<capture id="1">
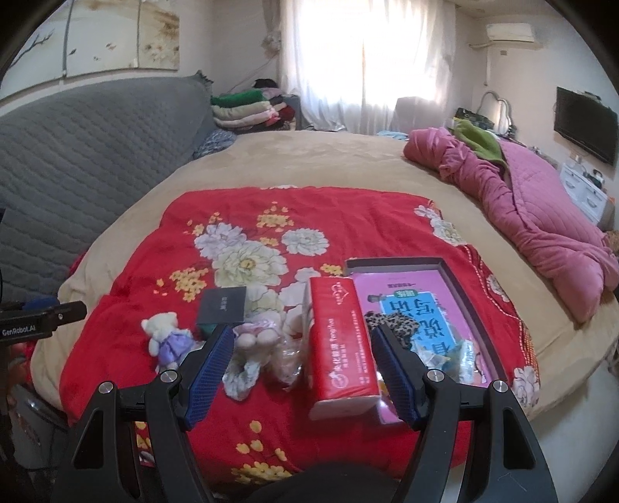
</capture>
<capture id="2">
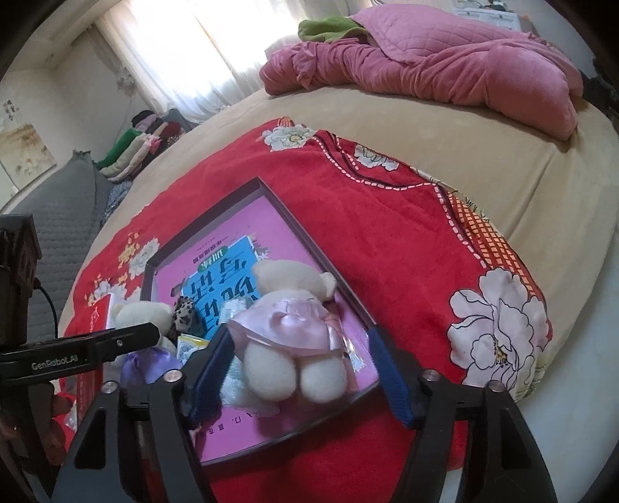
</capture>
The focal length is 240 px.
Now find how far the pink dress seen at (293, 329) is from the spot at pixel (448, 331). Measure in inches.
4.0 inches
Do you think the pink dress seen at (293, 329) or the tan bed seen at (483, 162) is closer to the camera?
the pink dress
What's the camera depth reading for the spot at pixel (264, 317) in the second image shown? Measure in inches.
4.4 inches
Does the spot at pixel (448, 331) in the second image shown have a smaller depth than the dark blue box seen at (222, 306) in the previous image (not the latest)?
yes
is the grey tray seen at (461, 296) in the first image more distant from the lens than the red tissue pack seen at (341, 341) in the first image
yes
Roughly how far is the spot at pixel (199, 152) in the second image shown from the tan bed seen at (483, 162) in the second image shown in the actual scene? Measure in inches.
35.3 inches
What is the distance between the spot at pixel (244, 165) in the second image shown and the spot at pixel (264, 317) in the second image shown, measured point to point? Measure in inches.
14.6 inches
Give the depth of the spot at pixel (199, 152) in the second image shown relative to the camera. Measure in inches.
30.7 inches
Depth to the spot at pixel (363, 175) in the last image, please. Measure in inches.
10.5 inches
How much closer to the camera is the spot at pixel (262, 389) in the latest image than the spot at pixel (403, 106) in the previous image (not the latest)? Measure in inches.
85.9 inches
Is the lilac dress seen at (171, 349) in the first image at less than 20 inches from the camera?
yes
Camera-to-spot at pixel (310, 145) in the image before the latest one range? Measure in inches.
50.8 inches
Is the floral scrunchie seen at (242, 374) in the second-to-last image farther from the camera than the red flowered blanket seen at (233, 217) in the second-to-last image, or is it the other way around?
the red flowered blanket
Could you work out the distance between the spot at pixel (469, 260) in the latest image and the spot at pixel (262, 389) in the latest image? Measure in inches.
6.6 inches
